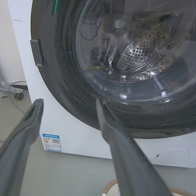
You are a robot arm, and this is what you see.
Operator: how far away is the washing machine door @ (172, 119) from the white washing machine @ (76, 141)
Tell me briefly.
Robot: About 0.319 m, straight-line.
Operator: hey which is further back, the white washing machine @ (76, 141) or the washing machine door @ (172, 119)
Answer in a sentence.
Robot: I think the white washing machine.
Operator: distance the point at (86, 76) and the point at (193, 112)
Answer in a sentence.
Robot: My estimate is 0.274 m.
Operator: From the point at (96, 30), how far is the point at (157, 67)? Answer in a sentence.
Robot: It comes to 0.191 m.
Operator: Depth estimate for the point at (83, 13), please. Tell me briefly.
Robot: Roughly 0.278 m from the viewpoint.
